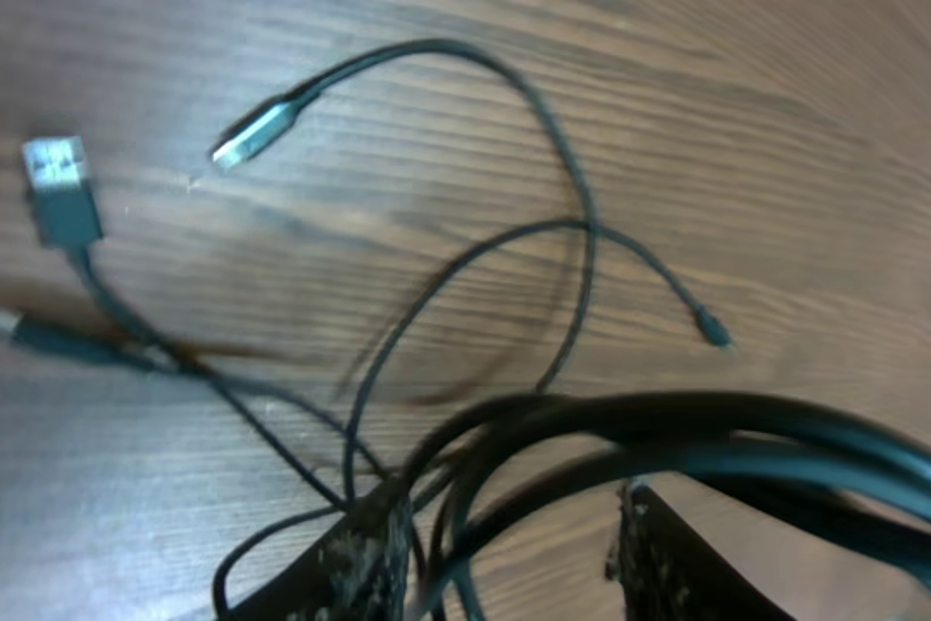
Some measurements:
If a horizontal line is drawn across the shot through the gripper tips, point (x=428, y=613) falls below it.
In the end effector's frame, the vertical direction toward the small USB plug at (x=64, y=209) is up.
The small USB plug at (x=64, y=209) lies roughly 170 mm from the fingertips.
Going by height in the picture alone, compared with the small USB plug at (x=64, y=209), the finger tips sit lower.
